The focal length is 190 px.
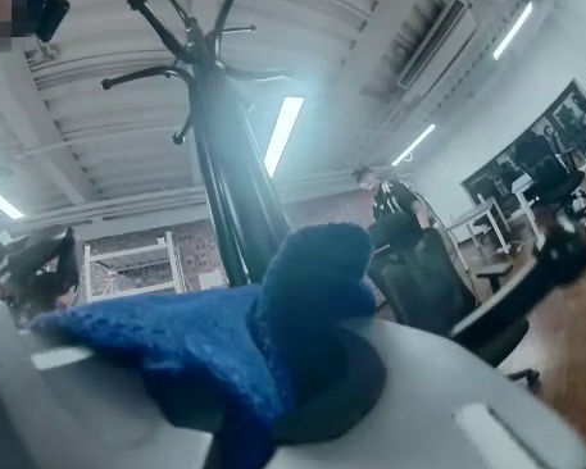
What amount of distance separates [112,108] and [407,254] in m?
2.782

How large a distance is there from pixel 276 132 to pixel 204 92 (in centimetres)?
174.8

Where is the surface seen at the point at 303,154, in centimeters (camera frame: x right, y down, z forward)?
(20.3, -140.4, 323.0)

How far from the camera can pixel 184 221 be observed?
2.659 meters

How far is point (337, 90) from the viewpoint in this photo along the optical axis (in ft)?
6.624

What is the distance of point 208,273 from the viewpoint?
255.7 cm

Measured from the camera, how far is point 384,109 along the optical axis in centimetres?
286.9

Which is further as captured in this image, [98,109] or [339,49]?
[339,49]

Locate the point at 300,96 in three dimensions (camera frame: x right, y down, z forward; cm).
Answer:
(9.0, -114.8, 137.9)

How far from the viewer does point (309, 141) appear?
9.490 feet

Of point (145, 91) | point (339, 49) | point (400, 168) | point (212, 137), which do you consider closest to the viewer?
point (212, 137)

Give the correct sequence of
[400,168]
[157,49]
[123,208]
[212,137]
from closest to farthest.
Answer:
[212,137]
[157,49]
[123,208]
[400,168]

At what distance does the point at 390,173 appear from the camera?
14.887ft

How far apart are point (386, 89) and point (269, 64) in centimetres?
202.2

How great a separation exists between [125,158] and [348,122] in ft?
11.099

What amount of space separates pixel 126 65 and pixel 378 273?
8.313 ft

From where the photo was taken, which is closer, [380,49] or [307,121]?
[380,49]

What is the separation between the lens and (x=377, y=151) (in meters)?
3.649

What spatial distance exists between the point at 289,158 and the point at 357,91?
1608 mm

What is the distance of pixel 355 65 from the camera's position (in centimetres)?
168.6

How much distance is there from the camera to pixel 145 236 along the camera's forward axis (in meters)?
2.345

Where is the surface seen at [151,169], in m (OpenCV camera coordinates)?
(-1.934, -0.835, 2.143)

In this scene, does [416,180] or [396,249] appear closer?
[396,249]
